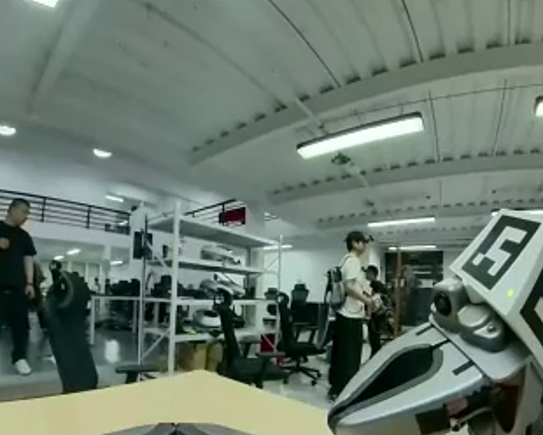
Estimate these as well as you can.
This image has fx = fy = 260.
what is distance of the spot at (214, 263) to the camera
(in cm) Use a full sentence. The spot at (214, 263) has a depth from the camera of 270.4 cm.
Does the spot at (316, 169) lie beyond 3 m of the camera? yes
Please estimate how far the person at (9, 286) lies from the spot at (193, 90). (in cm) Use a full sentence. The segment joining the person at (9, 286) and the spot at (193, 90) has a length of 230.6 cm.
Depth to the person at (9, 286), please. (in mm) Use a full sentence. Looking through the camera, the person at (9, 286) is about 1379 mm away.
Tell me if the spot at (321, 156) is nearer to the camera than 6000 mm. yes
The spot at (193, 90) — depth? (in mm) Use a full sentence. Seen from the camera, the spot at (193, 90) lies at a depth of 2267 mm.
